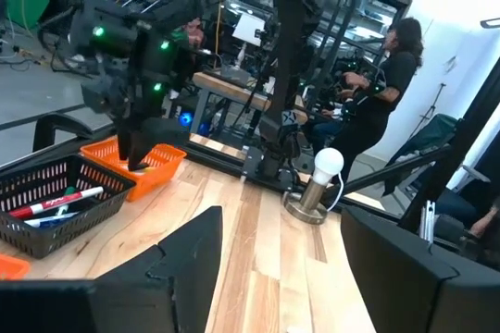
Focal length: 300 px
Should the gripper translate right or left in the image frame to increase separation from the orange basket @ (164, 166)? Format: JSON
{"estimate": "right"}
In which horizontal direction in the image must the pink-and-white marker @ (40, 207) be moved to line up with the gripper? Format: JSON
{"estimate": "right"}
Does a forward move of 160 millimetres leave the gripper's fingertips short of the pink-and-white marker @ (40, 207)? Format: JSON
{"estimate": true}
